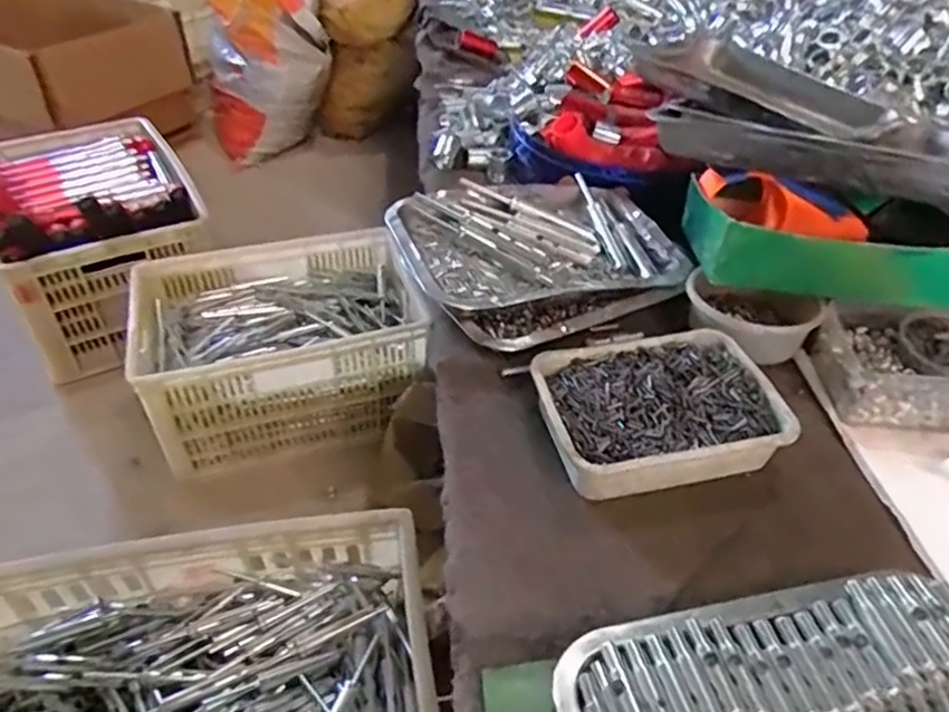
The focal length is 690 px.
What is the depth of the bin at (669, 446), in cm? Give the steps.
Endpoints: (549, 435), (778, 392)
True span: about 18.2 cm
Span in the image = sqrt((778 - 549)^2 + (435 - 392)^2) = 233 px
Depth = focal length * true span / span in the image = 690 * 18.2 / 233 = 53.9 cm
